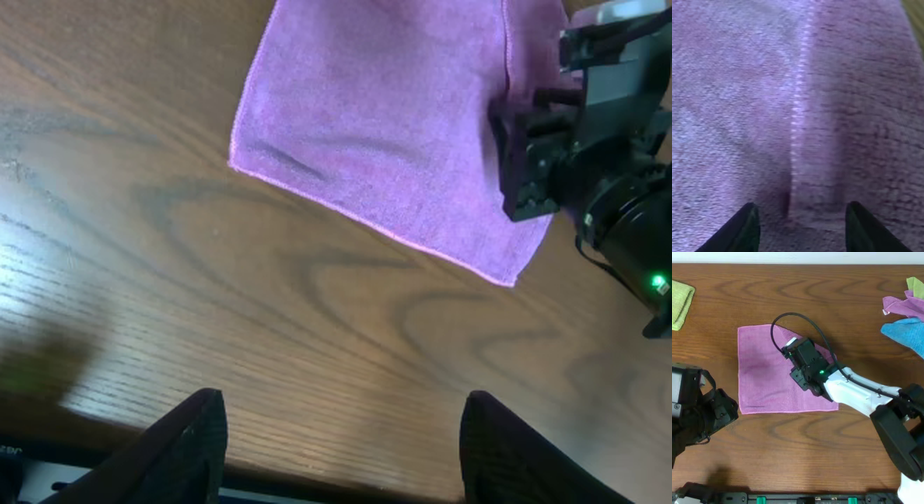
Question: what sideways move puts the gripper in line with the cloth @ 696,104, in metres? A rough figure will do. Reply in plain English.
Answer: The left-right offset of the cloth @ 696,104 with respect to the end effector is 0.04 m to the left.

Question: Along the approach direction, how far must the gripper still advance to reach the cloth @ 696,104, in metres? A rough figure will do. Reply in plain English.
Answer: Only counting the approach direction, the cloth @ 696,104 is forward of the fingertip plane by 0.03 m.

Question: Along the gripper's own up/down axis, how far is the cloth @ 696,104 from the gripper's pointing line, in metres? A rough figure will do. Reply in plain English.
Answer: The TCP, moving up or down in the tool frame to center on the cloth @ 696,104, needs to go 0.04 m up.

